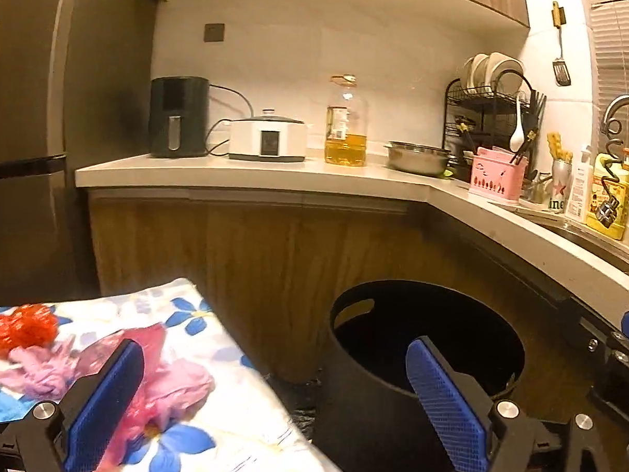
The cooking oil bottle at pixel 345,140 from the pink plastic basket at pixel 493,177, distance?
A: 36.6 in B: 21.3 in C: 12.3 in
B: 21.3 in

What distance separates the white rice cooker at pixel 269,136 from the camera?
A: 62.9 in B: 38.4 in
B: 38.4 in

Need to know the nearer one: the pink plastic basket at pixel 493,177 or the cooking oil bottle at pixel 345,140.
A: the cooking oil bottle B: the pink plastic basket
B: the pink plastic basket

